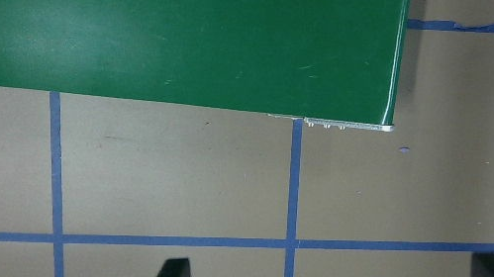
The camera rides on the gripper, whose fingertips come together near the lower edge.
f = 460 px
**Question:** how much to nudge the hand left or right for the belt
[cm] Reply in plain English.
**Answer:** The left/right displacement of the belt relative to the tool tip is 9.8 centimeters to the left.

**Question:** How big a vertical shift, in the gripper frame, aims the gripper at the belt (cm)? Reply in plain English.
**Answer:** Seen from the wrist camera, the belt sits off the gripper axis vertically, at 11.2 centimeters up.

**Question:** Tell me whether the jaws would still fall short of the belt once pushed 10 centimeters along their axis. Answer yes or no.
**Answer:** yes

